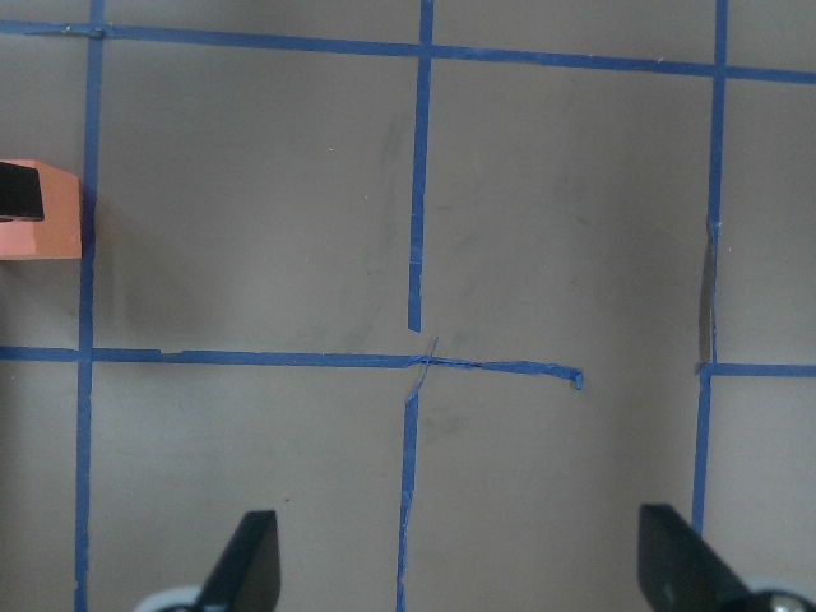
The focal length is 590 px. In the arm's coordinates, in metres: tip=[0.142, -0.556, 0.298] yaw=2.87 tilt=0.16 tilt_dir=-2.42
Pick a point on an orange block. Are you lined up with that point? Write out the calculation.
Orange block: at (49, 239)
Where the gripper would land: (397, 393)
Error right in the picture: about -0.232 m
Error up in the picture: about 0.115 m
Picture right, in the arm's axes = (cos(yaw), sin(yaw)) = (cos(2.87), sin(2.87)) = (-0.963, 0.268)
Picture up, in the arm's axes = (-sin(yaw), cos(yaw)) = (-0.268, -0.963)
Move = error right * picture right + error up * picture up = -0.232 * (-0.963, 0.268) + 0.115 * (-0.268, -0.963) = (0.193, -0.173) m
Goal = tip + move = (0.142, -0.556) + (0.193, -0.173) = (0.335, -0.729) m
Length of the move = sqrt(0.193^2 + (-0.173)^2) = 0.259 m
Lined up (within 0.02 m)? 0.259 >= 0.02, so no
